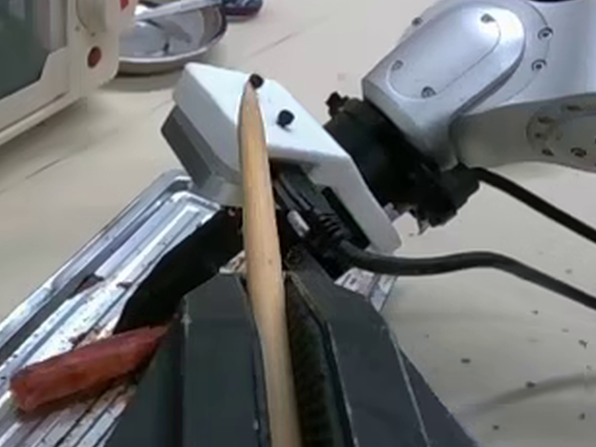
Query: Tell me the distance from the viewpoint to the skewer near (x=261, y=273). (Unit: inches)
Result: 3.9 inches
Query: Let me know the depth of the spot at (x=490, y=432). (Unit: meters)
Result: 0.338 meters
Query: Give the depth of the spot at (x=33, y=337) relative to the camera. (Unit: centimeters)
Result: 32.5 centimeters
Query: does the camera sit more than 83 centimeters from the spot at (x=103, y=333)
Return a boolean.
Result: False
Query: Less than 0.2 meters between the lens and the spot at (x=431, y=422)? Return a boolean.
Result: True
